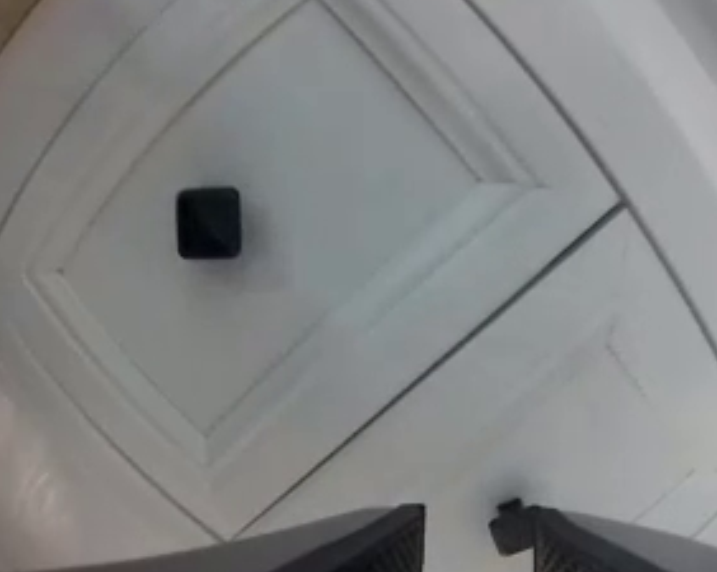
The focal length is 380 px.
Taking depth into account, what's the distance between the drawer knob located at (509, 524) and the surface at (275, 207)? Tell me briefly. 20.3 cm or so.
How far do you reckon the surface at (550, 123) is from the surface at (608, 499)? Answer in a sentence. I get 21.5 cm.
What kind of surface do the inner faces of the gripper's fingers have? They have a ridged, textured surface.
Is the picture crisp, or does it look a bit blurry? It looks a bit soft and blurry, with fine details smoothed away.
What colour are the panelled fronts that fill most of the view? They are white, looking slightly grey in this light.
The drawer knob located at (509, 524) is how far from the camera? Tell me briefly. About 17.2 cm from the camera.
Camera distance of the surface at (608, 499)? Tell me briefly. Looks like 17.3 cm.
